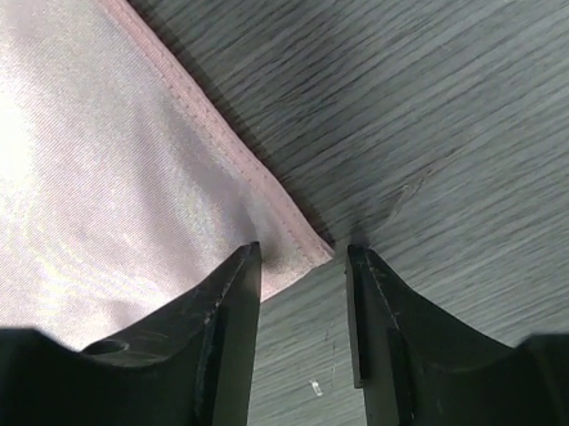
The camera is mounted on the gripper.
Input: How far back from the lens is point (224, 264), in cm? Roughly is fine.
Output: 13
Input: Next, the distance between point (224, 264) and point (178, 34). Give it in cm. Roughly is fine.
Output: 6
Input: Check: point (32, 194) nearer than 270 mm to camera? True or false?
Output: true
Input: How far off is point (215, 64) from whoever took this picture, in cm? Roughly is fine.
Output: 13
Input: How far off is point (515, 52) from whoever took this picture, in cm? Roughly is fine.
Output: 12
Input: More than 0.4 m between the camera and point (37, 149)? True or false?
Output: false
